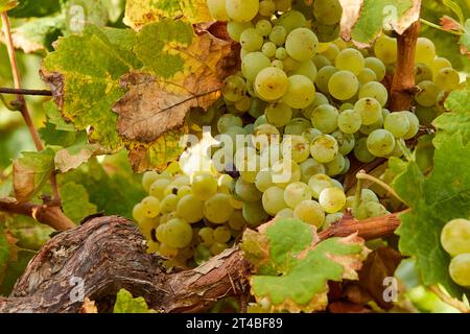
Question: For my lab report, what is the width of the green grape at <272, 84> in centimetres? Format: JSON
Answer: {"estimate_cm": 1.5}

Question: Estimate the camera's range to the grape stem at <377, 182>. Measure in centimetres. Format: JSON
Answer: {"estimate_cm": 48.7}

Question: How much distance separates the camera from the green leaf at <299, 264> in centimetres? Format: JSON
Answer: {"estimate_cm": 47.4}

